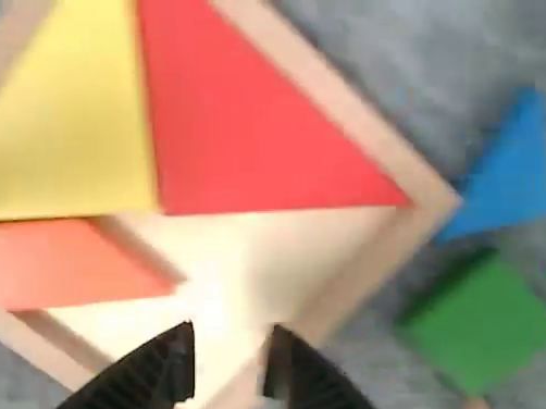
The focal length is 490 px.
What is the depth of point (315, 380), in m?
0.103
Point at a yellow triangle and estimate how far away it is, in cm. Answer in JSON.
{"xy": [59, 132], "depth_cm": 13.0}
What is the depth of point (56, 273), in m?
0.143
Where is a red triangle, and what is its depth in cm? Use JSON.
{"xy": [244, 132], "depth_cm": 13.1}
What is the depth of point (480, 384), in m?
0.154
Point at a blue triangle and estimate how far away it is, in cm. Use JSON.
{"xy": [510, 170], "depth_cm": 13.5}
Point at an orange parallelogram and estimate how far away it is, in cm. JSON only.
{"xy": [37, 267], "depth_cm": 14.3}
